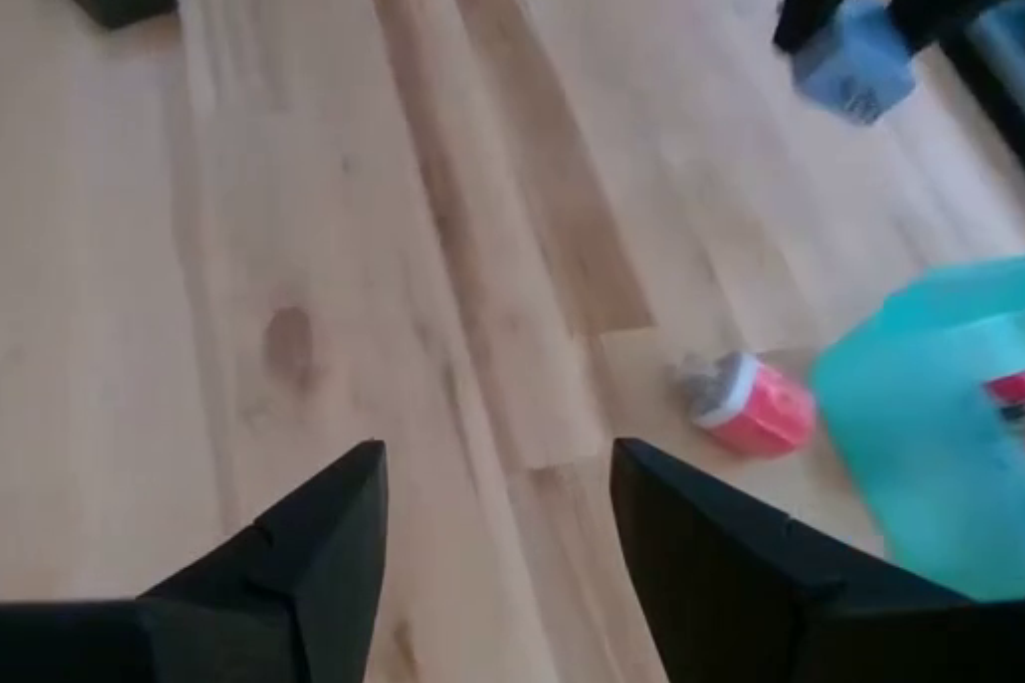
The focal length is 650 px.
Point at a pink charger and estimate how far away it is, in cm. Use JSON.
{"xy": [753, 409], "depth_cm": 23.6}
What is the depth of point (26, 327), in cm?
20.4
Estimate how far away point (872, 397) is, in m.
0.254
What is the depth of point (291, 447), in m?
0.212
